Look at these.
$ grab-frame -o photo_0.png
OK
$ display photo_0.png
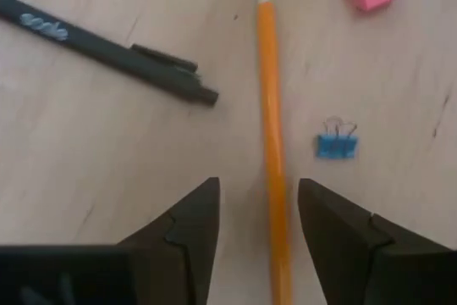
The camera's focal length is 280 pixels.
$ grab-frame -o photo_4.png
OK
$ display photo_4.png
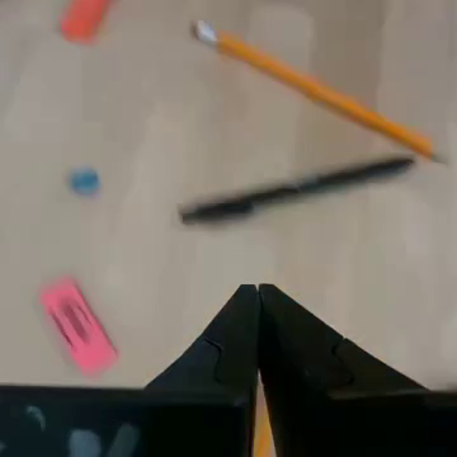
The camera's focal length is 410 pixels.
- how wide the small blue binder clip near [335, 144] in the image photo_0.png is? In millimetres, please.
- 18 millimeters.
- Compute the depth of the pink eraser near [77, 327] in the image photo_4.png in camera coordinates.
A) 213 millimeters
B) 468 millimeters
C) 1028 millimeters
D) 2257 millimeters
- A
